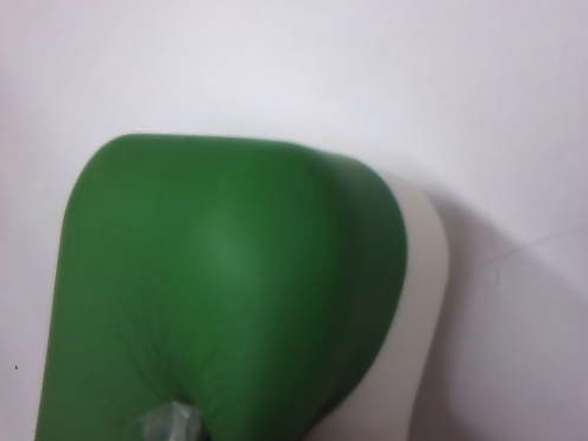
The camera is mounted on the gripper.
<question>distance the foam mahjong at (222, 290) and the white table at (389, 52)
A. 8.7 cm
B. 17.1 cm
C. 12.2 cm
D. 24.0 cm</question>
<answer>A. 8.7 cm</answer>
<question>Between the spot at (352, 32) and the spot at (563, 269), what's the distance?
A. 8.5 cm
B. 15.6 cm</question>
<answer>A. 8.5 cm</answer>
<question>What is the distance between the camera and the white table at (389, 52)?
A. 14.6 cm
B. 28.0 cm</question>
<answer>A. 14.6 cm</answer>
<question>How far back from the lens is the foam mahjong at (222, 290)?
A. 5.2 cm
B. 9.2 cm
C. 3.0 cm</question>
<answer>B. 9.2 cm</answer>
